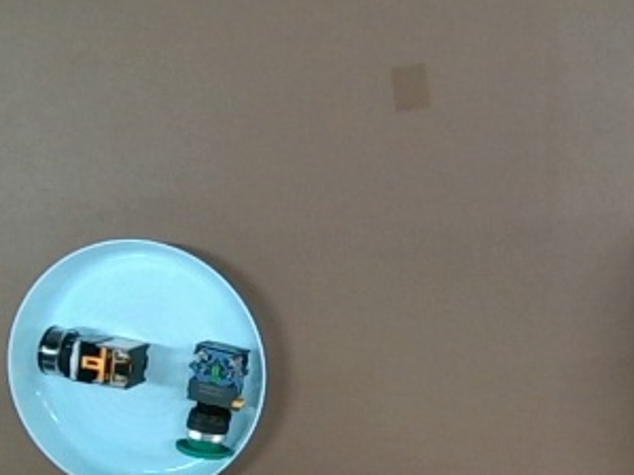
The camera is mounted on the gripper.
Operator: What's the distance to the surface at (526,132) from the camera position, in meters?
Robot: Roughly 0.558 meters from the viewpoint.
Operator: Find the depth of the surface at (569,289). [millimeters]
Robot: Estimated at 554 millimeters.
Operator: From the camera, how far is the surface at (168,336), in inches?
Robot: Depth: 23.6 inches.
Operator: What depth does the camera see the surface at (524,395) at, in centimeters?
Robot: It's 56.0 centimeters away.
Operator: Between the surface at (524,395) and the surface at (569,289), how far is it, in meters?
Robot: Close to 0.081 meters.
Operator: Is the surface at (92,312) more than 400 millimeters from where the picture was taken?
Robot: Yes
